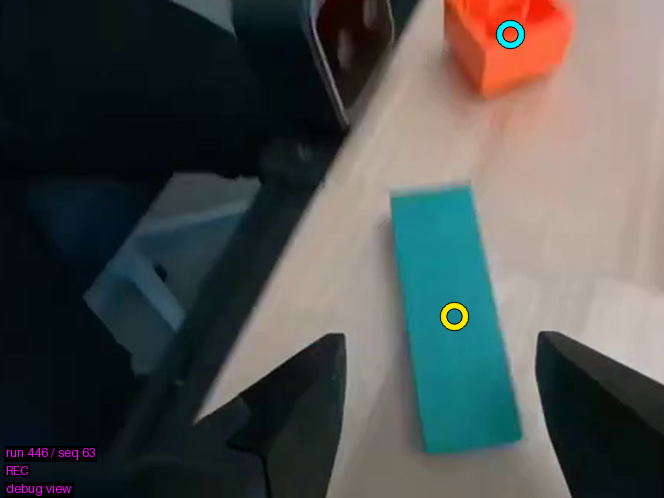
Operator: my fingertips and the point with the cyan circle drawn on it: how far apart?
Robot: 109 mm.
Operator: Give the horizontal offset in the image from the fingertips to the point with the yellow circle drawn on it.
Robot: 5 mm to the right.
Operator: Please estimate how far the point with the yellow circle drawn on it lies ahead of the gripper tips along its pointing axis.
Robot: 21 mm.
